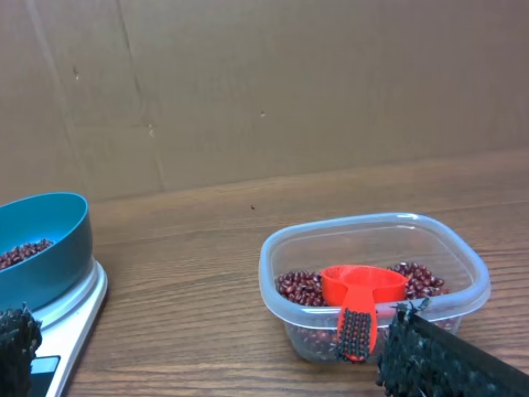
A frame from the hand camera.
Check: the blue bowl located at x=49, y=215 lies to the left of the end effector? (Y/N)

Y

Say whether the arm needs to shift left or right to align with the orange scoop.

right

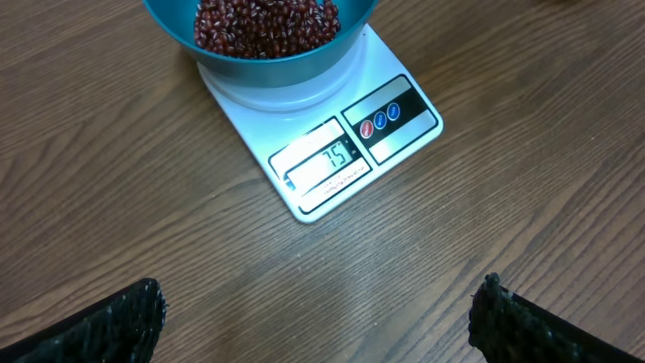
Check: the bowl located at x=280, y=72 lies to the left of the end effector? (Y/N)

Y

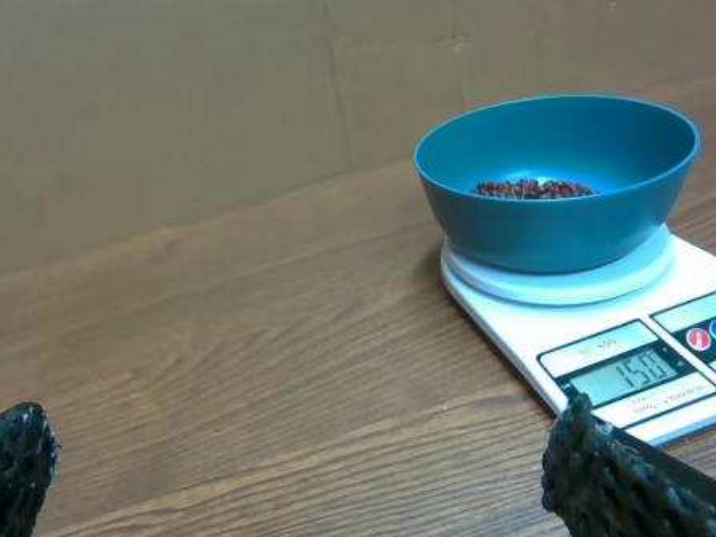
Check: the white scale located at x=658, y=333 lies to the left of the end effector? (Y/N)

N

